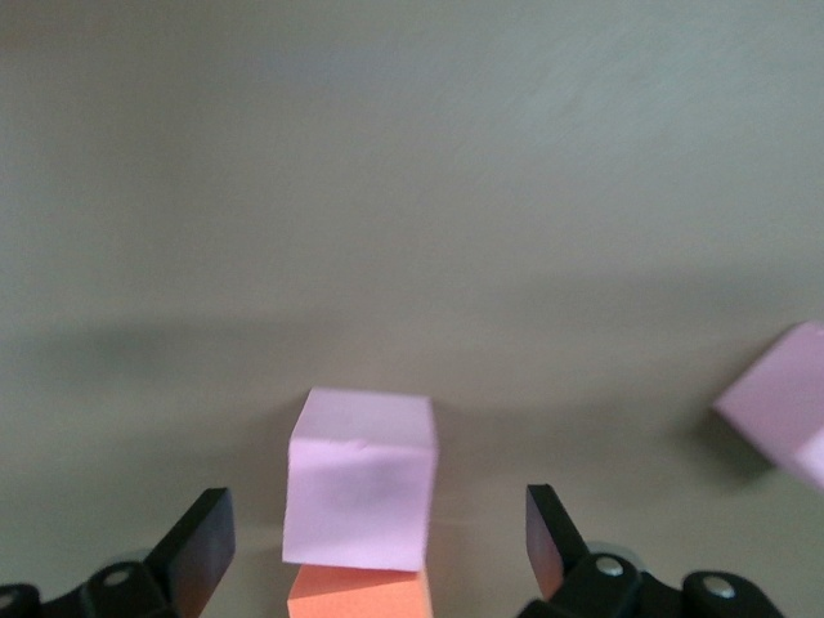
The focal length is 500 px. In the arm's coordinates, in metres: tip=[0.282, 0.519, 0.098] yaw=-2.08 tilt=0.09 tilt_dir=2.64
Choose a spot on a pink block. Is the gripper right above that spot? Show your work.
Pink block: at (362, 479)
Spot straight below the gripper: (387, 437)
Offset right in the picture ~ -0.011 m
Offset up in the picture ~ -0.015 m
Picture right, in the arm's axes = (cos(yaw), sin(yaw)) = (cos(-2.08), sin(-2.08)) = (-0.487, -0.873)
Picture up, in the arm's axes = (-sin(yaw), cos(yaw)) = (0.873, -0.487)
Move = offset right * picture right + offset up * picture up = -0.011 * (-0.487, -0.873) + (-0.015) * (0.873, -0.487) = (-0.008, 0.017) m
Goal = tip + move = (0.282, 0.519) + (-0.008, 0.017) = (0.274, 0.536) m
Length of the move = sqrt((-0.008)**2 + 0.017**2) = 0.019 m
Lined up (within 0.02 m)? 0.019 < 0.02, so yes
